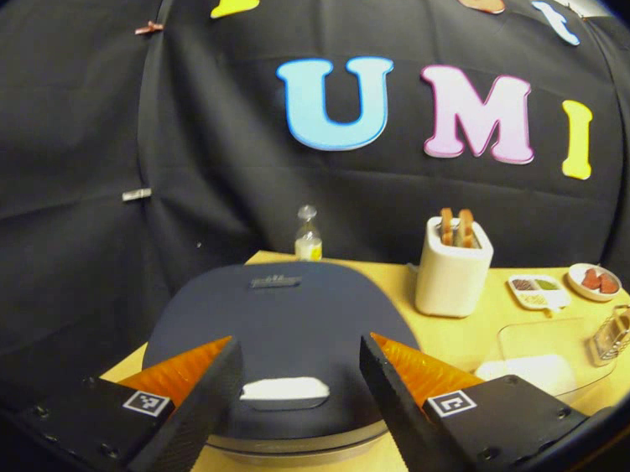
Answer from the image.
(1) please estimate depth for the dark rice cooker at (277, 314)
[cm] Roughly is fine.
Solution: I'd say 21 centimeters.
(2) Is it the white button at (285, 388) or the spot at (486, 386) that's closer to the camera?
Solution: Going with the spot at (486, 386).
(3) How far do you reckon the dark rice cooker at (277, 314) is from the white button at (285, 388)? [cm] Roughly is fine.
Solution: Approximately 8 centimeters.
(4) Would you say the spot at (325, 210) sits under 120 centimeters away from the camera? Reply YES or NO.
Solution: YES
